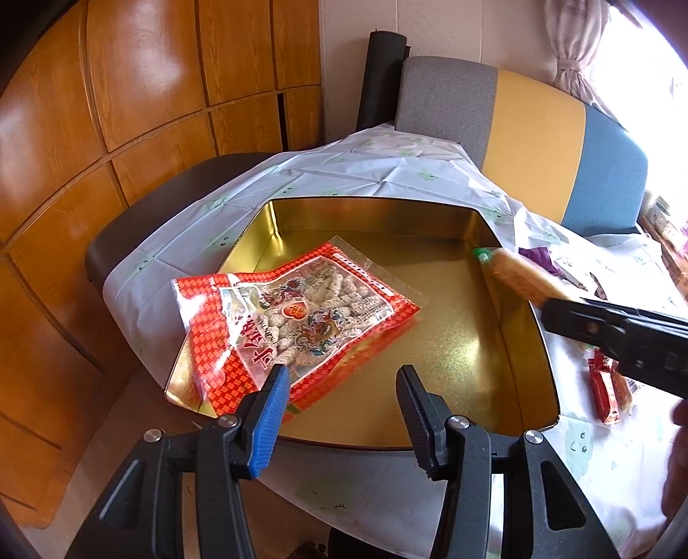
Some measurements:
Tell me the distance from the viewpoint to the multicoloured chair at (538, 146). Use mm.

Around 638 mm.

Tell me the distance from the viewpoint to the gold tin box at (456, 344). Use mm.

Around 227 mm.

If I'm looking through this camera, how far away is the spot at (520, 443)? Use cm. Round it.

Around 6 cm.

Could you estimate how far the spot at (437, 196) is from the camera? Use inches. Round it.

Around 17 in.

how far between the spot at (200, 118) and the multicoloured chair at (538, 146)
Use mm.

Around 1189 mm.

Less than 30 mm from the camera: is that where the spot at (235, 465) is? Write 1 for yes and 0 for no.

0

